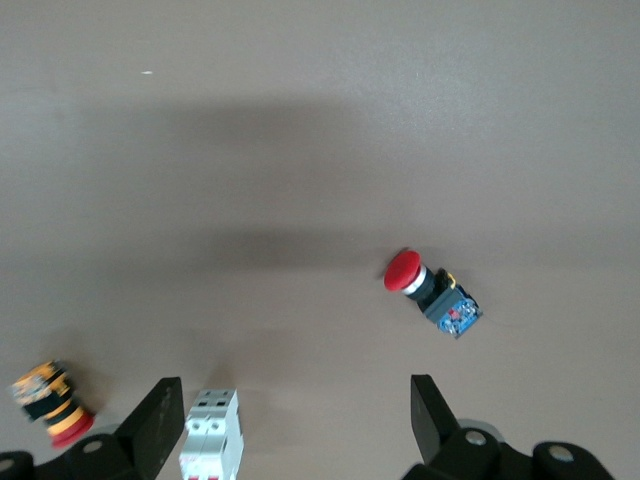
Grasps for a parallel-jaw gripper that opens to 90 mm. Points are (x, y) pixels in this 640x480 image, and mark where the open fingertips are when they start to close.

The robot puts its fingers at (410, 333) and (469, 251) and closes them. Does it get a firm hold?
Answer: Yes

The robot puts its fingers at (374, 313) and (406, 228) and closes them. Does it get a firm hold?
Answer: No

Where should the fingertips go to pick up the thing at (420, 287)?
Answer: [[408, 310], [456, 260]]

